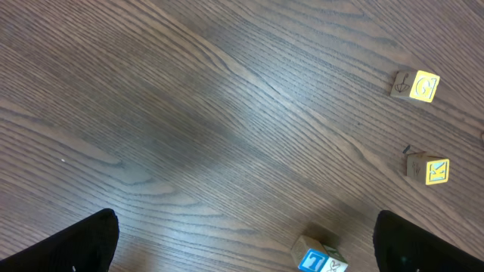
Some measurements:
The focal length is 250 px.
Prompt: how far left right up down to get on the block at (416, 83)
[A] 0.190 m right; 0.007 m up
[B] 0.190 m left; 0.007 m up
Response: [A]

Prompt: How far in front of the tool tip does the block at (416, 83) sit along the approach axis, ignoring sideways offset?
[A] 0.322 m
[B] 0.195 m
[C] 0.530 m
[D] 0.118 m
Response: [B]

